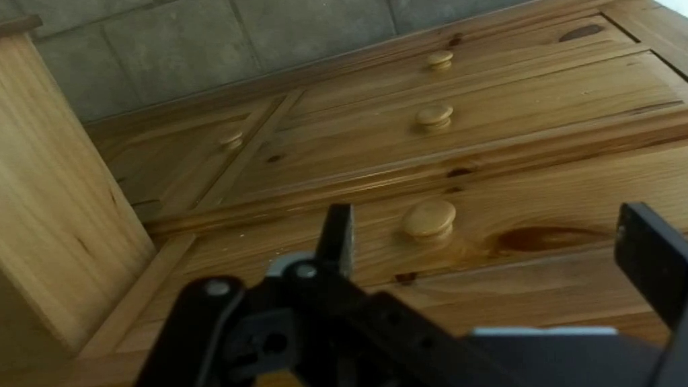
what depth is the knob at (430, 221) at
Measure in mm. ~389mm
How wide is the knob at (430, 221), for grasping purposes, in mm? ~44mm
